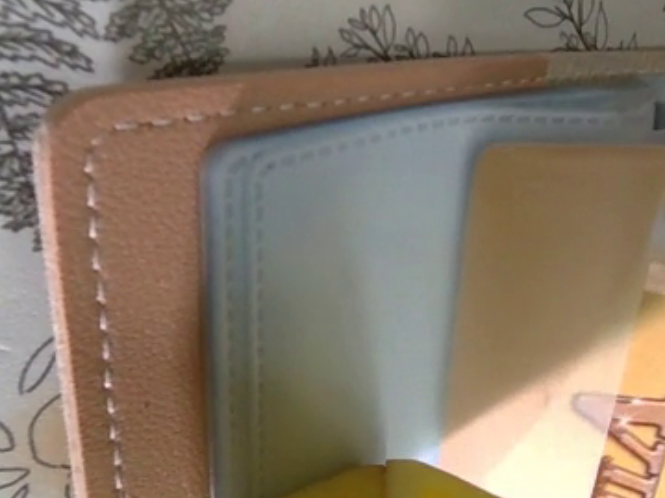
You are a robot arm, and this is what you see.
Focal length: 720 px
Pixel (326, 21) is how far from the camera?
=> The distance between the lens and pixel (326, 21) is 7.2 centimetres.
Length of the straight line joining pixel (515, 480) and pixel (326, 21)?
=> Pixel (326, 21) lies at a distance from pixel (515, 480) of about 7.1 centimetres.
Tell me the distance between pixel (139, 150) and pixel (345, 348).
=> The straight-line distance between pixel (139, 150) and pixel (345, 348) is 3.3 centimetres.
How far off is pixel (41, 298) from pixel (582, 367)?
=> Pixel (582, 367) and pixel (41, 298) are 6.8 centimetres apart.
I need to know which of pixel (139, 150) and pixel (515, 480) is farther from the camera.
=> Given pixel (139, 150) and pixel (515, 480), the farther one from the lens is pixel (515, 480).
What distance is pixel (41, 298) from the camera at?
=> The distance from the camera to pixel (41, 298) is 6.9 centimetres.
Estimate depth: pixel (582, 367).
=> In camera coordinates, pixel (582, 367) has a depth of 9.6 centimetres.
